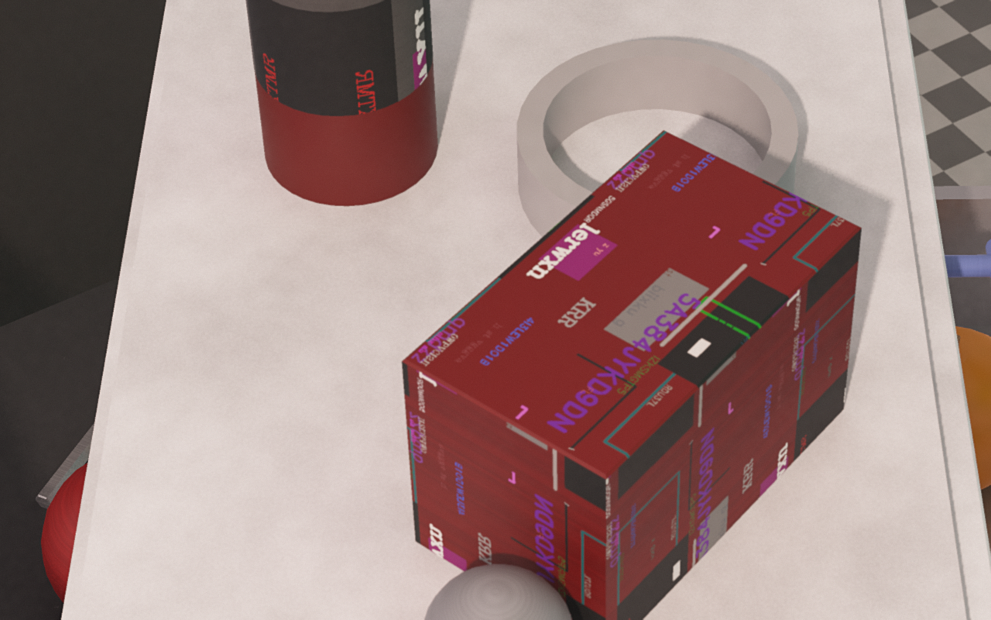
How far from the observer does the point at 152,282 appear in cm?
84.8

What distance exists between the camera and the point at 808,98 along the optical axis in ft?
2.96

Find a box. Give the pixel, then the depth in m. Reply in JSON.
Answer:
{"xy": [632, 380], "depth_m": 0.702}

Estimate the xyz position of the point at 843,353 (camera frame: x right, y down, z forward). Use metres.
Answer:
(0.105, 0.013, 0.776)

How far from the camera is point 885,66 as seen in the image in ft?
3.00

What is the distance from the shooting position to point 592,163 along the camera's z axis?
0.88 m

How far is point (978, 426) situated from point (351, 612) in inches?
13.49

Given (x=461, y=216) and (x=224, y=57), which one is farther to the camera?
(x=224, y=57)

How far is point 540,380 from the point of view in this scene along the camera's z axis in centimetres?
70.3

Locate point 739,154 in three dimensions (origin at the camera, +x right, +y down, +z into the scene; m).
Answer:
(0.084, -0.053, 0.884)

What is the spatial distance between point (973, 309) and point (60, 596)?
41.4 centimetres

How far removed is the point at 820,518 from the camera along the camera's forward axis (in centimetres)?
76.8

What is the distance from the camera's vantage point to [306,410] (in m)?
0.81

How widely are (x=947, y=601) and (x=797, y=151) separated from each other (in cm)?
18.0

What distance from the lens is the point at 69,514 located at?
111.1cm

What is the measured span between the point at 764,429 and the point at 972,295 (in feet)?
1.21

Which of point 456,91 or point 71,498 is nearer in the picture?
point 456,91

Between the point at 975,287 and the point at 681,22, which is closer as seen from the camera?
the point at 681,22
